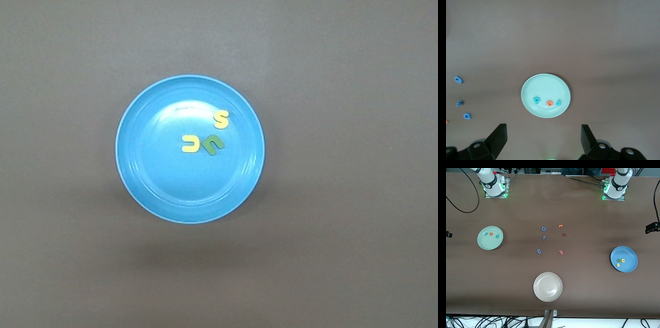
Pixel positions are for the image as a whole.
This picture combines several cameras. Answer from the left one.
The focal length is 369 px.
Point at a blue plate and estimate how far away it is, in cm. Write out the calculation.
Pixel: (152, 177)
Opposite edges: (116, 149), (264, 149)
Size in pixels = 264 - 116 = 148 px
Physical size ≈ 19.7 cm
Distance = focal length · physical size / size in pixels = 369 · 19.7 / 148 = 49.1 cm
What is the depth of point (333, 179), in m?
0.517
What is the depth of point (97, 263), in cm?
54.6
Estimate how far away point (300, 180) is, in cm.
51.8
